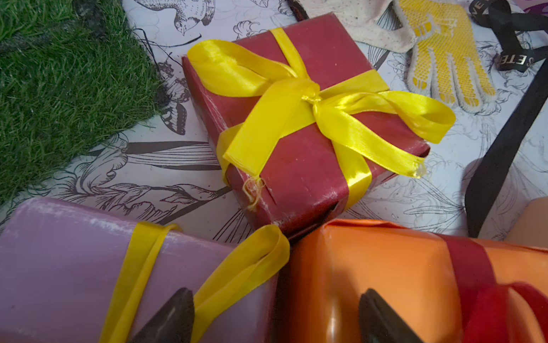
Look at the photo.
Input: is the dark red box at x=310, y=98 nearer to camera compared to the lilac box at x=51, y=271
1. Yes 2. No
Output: 2
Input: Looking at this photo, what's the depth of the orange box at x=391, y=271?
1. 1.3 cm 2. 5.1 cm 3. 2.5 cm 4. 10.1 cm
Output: 4
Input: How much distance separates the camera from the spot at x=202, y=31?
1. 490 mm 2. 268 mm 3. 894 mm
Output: 2
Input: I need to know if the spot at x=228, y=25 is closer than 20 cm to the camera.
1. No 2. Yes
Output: 1
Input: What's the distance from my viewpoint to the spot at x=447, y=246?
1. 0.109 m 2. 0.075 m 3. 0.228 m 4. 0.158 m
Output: 1
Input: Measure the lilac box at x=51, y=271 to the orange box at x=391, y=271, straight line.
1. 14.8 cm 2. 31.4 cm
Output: 1
